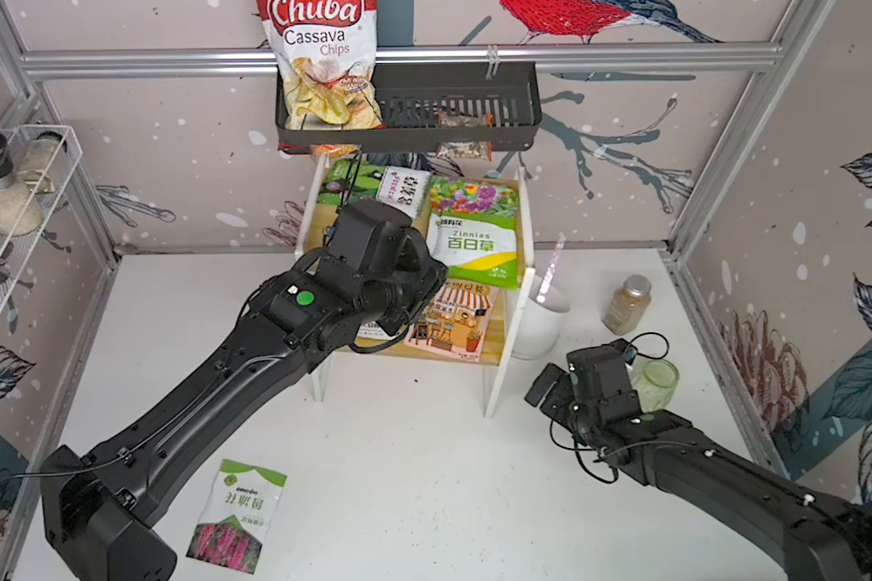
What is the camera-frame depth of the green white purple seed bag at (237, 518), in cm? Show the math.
Physical span ≈ 14.5 cm
Edge pixels: (222, 568), (252, 468)
Apparent span = √((252 - 222)² + (568 - 468)²) = 104 px
Focal length ≈ 600 px
Depth = focal length × physical span / apparent span = 600 × 14.5 / 104 = 83.7 cm
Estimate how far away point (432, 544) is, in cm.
85.6
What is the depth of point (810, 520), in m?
0.464
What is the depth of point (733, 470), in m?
0.545
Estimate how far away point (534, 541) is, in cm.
85.4
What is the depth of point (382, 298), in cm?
60.2
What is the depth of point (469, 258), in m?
0.749
